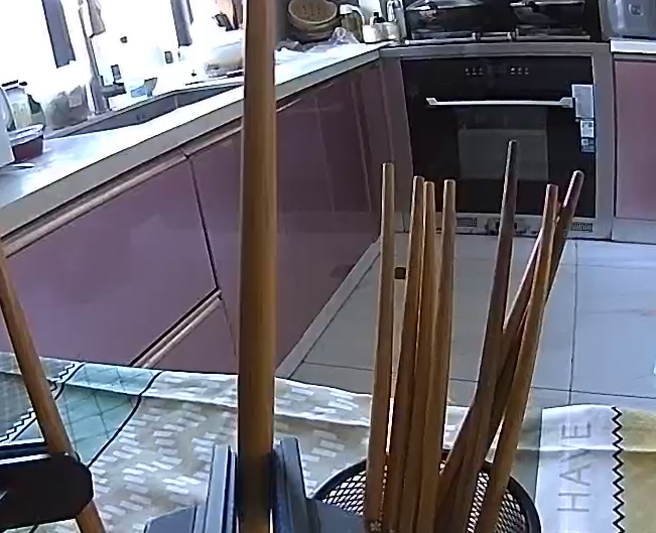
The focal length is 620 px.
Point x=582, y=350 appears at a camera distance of 5.6 feet.
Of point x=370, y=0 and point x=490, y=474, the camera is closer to point x=490, y=474.
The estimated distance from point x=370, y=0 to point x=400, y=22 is 0.7 feet.
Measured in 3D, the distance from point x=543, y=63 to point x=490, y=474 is 7.3 feet.
